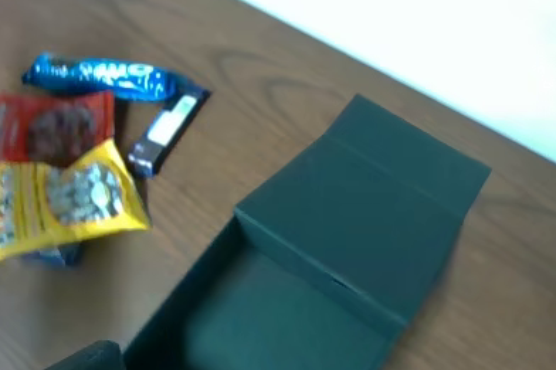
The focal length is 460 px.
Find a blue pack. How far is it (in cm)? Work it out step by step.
Location: (142, 82)
Endpoints: (28, 70), (176, 85)
Size in the image = √((176 − 28)² + (85 − 70)²) = 149 px
Physical size ≈ 18.1 cm
Depth = focal length × physical size ÷ size in the image = 460 × 18.1 ÷ 149 = 55.9 cm
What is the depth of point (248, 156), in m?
0.57
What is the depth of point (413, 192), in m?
0.56
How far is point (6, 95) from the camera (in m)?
0.55
